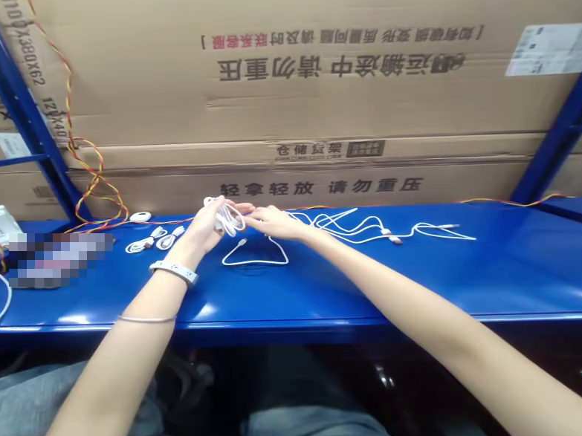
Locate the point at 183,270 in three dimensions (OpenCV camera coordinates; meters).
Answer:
(-0.140, 0.091, 0.292)

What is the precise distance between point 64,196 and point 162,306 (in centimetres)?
51.6

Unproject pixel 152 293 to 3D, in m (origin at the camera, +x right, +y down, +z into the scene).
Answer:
(-0.162, 0.117, 0.258)

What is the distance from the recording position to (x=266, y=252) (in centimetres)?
42.9

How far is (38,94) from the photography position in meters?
0.366

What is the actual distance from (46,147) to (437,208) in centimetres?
94.5

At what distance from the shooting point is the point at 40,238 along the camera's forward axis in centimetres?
43.6

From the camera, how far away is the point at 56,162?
443mm

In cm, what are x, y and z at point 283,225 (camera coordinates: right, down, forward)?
(-1.4, 1.4, 36.6)

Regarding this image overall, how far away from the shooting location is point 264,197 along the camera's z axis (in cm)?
59.3

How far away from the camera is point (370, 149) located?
1.811ft

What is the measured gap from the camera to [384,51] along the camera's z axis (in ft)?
1.441

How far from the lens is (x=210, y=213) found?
35.5cm

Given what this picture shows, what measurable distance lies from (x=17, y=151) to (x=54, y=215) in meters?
0.231

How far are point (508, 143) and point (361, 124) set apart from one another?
347 mm

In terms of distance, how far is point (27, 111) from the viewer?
37.2 centimetres

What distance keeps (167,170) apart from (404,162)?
55.1cm

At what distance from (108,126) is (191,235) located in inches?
20.92
